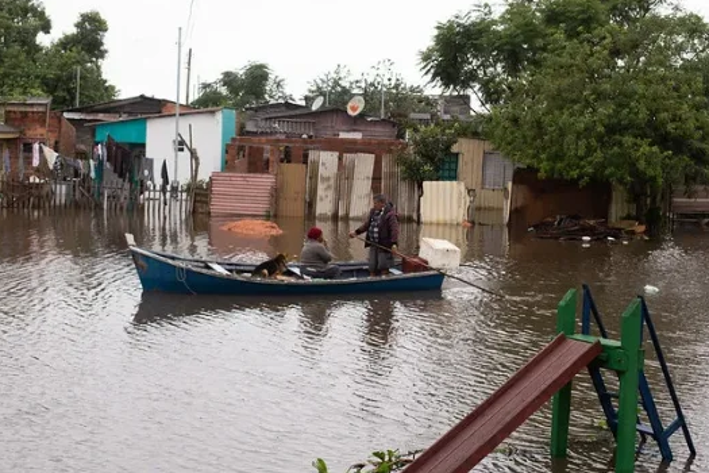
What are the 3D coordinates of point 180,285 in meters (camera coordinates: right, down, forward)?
(-2.75, 0.78, 17.93)

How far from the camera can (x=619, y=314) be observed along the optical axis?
58.9 feet

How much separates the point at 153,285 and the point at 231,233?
40.6ft

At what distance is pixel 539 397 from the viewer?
8600 millimetres

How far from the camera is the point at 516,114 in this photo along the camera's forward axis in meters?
34.1

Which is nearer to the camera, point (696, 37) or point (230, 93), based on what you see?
point (696, 37)

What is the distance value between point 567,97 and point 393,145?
317 inches

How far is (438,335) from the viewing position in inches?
618

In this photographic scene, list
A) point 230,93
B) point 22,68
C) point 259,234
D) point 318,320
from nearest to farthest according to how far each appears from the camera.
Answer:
1. point 318,320
2. point 259,234
3. point 22,68
4. point 230,93

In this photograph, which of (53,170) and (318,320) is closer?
(318,320)

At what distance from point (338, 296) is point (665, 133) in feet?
53.5

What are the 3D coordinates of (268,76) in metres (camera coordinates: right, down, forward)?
(-5.61, -10.39, 74.09)

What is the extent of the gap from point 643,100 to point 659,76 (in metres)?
1.03

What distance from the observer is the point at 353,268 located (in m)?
19.8

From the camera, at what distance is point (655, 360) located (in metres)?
14.1

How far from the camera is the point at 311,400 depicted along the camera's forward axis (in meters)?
11.6

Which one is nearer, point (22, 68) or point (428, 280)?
point (428, 280)

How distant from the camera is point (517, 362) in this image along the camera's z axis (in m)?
13.9

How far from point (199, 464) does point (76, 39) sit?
5873cm

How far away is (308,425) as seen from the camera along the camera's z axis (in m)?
10.7

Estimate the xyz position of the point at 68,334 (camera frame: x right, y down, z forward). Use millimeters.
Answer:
(-3705, 1267, 14656)

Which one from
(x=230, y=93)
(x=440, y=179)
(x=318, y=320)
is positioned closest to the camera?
(x=318, y=320)

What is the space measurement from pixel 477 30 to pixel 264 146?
34.0ft
